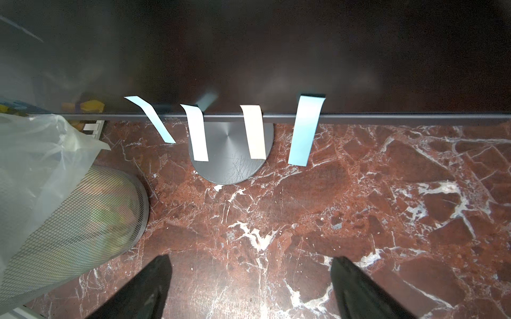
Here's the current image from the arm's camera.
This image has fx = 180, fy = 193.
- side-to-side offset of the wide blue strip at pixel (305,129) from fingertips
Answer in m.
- right: 0.051 m
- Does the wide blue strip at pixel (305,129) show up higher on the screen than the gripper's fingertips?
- yes
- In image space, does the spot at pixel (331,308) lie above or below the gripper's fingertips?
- below
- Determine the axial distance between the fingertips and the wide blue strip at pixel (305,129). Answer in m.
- 0.099 m
